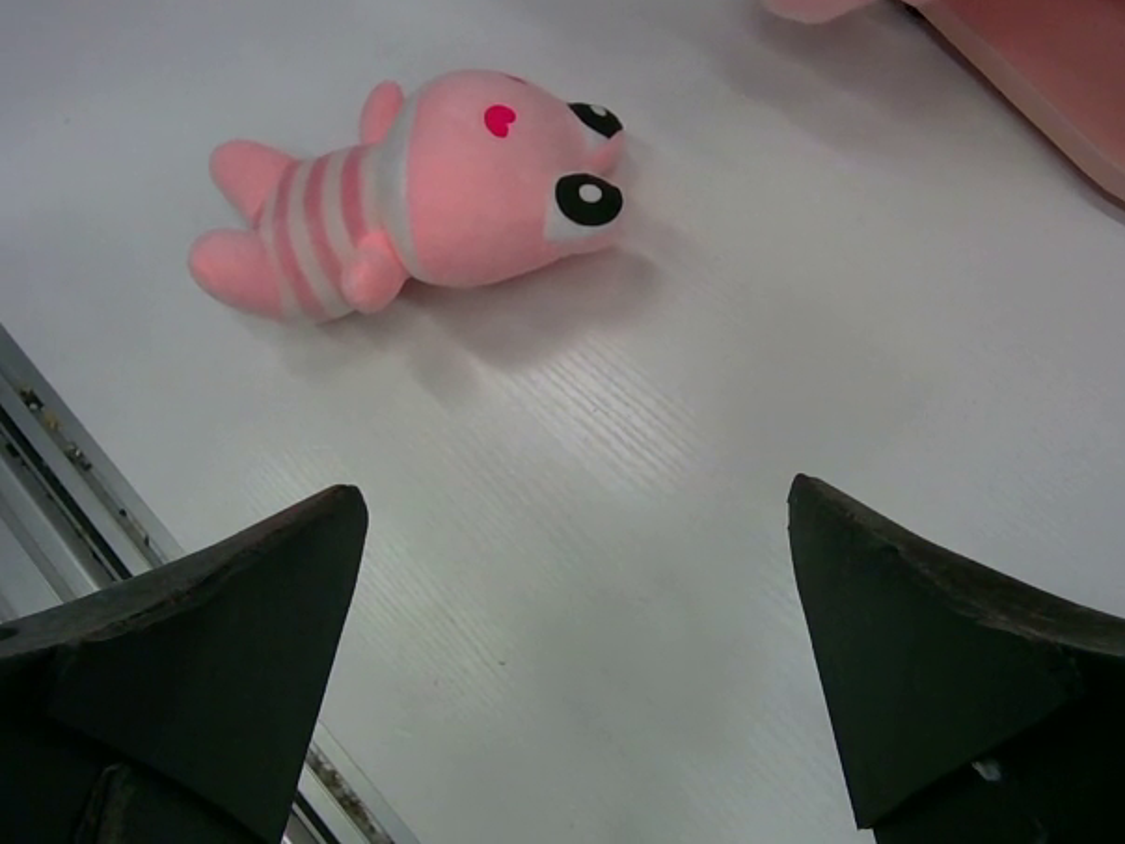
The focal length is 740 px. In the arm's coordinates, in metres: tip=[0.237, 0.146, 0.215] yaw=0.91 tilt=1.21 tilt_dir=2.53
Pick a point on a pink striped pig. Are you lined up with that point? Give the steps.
Pink striped pig: pixel (474, 183)
Spot straight below the gripper: (649, 585)
Offset right in the image ~ -0.057 m
Offset up in the image ~ 0.150 m
Image right, in the arm's axes = (cos(yaw), sin(yaw)) = (cos(0.91), sin(0.91)) = (0.614, 0.790)
Image up, in the arm's axes = (-sin(yaw), cos(yaw)) = (-0.790, 0.614)
Move = offset right * image right + offset up * image up = -0.057 * (0.614, 0.790) + 0.150 * (-0.790, 0.614) = (-0.153, 0.047) m
New position = tip + move = (0.237, 0.146) + (-0.153, 0.047) = (0.084, 0.193) m
Length of the move = sqrt((-0.153)**2 + 0.047**2) = 0.160 m
Lined up (within 0.02 m)? 0.160 >= 0.02, so no
